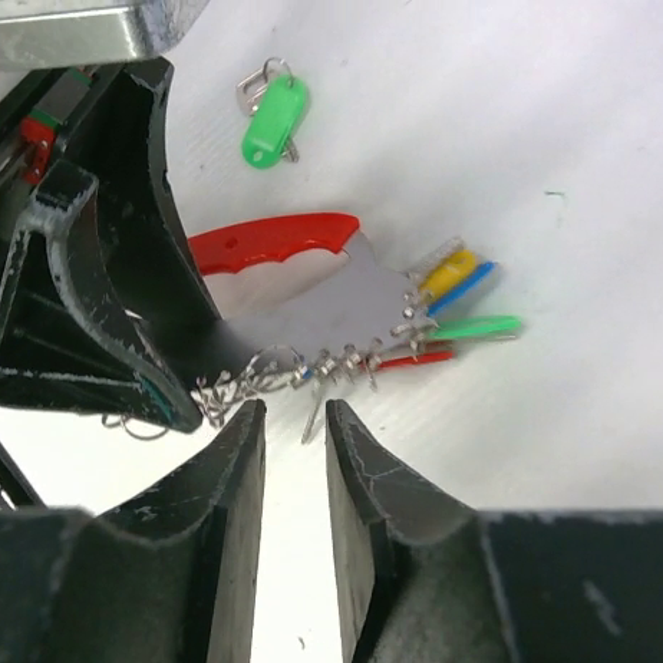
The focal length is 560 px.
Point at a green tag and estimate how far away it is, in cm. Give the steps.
Pixel: (276, 121)
Edges: (253, 165), (296, 78)
Size in pixels = sqrt((296 - 253)^2 + (165 - 78)^2) = 97 px
Actual size ≈ 4.8 cm
Distance from the camera = focal length * actual size / size in pixels = 560 * 4.8 / 97 = 27.7 cm
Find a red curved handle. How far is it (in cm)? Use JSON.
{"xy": [237, 247], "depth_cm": 25.6}
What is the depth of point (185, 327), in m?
0.236
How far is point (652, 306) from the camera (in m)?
0.248
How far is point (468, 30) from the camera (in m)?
0.270
